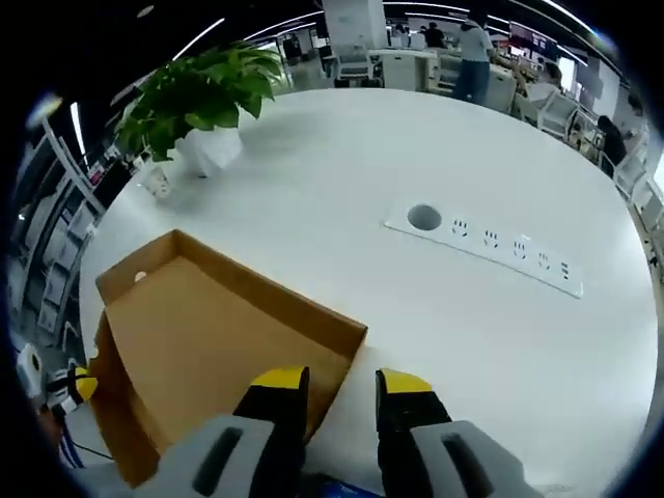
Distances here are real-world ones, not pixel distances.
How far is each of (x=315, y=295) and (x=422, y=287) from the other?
0.11 metres

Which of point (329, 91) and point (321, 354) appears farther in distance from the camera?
point (329, 91)

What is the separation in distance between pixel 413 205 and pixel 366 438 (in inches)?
10.28

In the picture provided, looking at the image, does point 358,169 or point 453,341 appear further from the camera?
point 358,169

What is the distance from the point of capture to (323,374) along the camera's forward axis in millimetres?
166

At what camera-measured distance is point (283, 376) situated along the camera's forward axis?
9.0cm

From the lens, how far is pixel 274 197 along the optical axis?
0.31 meters

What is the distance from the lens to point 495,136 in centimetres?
34.3

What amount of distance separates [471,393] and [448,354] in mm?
46

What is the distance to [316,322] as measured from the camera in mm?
172

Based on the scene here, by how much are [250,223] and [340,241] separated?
0.463 feet

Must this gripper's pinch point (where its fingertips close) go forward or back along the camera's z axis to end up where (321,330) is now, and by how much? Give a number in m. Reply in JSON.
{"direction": "forward", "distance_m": 0.046}

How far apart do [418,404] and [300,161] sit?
39.0 cm

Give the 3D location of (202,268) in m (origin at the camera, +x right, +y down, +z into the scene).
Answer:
(-0.180, 0.001, 0.242)

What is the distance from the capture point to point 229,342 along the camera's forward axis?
18.3 cm

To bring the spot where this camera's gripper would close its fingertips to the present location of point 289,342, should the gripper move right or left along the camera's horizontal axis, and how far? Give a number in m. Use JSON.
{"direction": "left", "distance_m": 0.059}

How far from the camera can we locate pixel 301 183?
0.32m

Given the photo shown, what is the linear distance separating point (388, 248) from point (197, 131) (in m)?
0.42

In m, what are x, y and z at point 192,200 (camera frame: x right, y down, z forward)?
(-0.319, -0.141, 0.370)

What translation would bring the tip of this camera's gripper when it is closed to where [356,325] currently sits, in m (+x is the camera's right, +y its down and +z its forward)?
(-0.002, -0.013, 0.027)

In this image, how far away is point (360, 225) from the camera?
0.26 metres

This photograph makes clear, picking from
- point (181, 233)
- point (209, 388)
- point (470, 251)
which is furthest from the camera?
point (181, 233)

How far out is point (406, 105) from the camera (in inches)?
17.92

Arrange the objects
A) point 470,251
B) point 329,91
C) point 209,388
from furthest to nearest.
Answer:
point 329,91 > point 470,251 > point 209,388

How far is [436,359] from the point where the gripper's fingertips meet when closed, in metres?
0.09

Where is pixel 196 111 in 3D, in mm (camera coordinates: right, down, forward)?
(-248, -264, 238)

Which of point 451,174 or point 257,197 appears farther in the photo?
point 257,197
